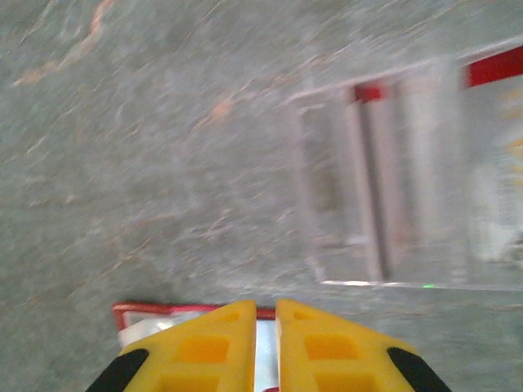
For the arm to point straight at the card located at (494, 163), its up/down shift in the gripper's own frame is 2.2 centimeters up.
Lining my fingers up with the card located at (494, 163) takes a sideways move of 10.3 centimeters right.
The card located at (494, 163) is at a depth of 14.3 centimeters.
